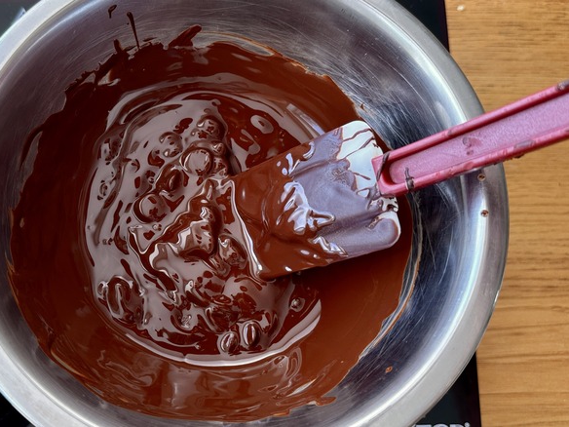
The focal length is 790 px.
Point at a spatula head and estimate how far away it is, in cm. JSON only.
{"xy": [317, 203], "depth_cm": 34.5}
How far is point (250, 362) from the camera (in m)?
0.370
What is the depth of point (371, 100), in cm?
36.6
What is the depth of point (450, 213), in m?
0.336
